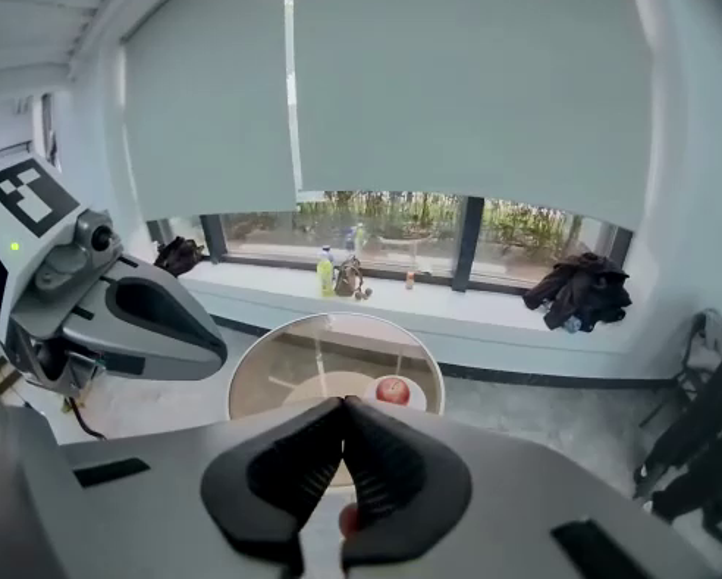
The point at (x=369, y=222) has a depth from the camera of 4.3 feet.
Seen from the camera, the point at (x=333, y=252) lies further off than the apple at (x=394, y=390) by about 3.1 feet.
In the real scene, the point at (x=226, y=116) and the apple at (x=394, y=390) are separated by 5.2 feet, point to point.
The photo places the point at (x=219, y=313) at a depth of 4.7 feet.
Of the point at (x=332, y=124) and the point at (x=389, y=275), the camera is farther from the point at (x=389, y=275).
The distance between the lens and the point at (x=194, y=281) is 4.4 feet.
